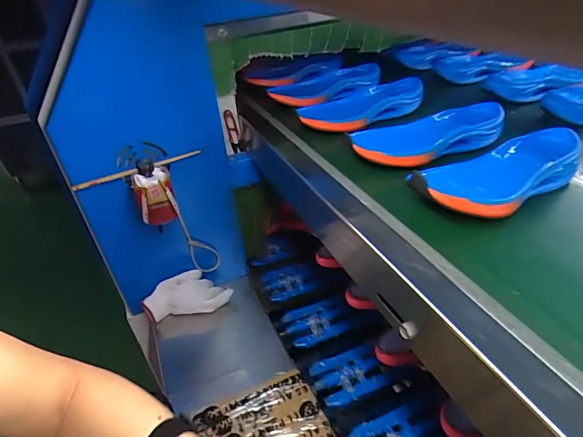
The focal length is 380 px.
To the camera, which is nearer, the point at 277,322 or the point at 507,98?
the point at 507,98

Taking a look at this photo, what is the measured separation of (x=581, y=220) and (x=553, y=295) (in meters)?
0.138

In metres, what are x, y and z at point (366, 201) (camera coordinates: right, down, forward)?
(0.092, -0.021, 0.473)

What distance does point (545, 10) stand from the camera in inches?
33.66

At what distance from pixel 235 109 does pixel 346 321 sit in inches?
19.76

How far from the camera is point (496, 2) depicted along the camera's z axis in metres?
0.798

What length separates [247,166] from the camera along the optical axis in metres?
0.757

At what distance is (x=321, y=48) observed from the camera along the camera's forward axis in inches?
29.18

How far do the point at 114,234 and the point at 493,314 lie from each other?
0.651 metres

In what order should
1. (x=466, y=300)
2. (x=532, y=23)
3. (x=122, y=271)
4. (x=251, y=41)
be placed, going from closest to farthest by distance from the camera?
(x=466, y=300) < (x=251, y=41) < (x=122, y=271) < (x=532, y=23)

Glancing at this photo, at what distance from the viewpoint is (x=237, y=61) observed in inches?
27.50

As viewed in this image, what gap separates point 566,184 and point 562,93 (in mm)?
244

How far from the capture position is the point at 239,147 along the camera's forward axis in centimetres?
77.2

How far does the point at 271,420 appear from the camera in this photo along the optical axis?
2.072ft

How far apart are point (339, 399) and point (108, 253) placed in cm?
52.1

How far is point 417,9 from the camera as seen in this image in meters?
0.725

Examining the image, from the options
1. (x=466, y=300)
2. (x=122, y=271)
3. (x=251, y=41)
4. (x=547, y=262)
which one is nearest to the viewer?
(x=466, y=300)

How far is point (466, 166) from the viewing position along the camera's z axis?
48.6cm

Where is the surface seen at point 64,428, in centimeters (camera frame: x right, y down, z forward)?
(-19.2, 17.7, 31.5)

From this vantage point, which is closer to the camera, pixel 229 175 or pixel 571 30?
pixel 229 175

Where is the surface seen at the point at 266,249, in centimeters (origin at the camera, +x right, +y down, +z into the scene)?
(-7.0, 8.4, 103.4)

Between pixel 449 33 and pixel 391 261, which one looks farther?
pixel 449 33

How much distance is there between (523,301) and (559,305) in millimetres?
29
